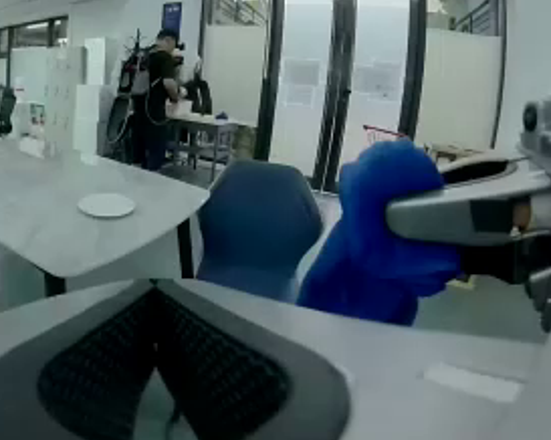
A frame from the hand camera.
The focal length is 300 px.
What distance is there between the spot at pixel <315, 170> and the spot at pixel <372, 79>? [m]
1.19m or so.
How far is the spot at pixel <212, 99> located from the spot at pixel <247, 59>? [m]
Looks like 0.67m.
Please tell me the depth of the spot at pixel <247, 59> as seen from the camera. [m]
The camera is 3.31m from the spot at pixel <247, 59>.
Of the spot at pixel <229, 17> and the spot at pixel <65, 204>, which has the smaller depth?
The spot at pixel <65, 204>, by the look of it.
